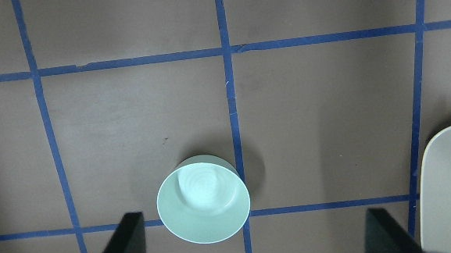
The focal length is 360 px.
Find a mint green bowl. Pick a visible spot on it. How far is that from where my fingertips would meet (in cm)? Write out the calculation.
Where the fingertips would meet: pixel (252, 218), depth ≈ 16.0 cm
Mint green bowl: pixel (204, 198), depth ≈ 50.7 cm
Ahead = object depth - fingertip depth = 50.7 - 16.0 = 34.7 cm
Right of the fingertips ≈ -4.2 cm
Down from the fingertips ≈ 9.8 cm
Distance = √(ahead² + right² + down²) = √(34.7² + (-4.2)² + 9.8²) = 36.3 cm
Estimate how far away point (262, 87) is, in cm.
46.0
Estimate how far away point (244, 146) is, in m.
0.485
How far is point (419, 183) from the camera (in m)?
0.499
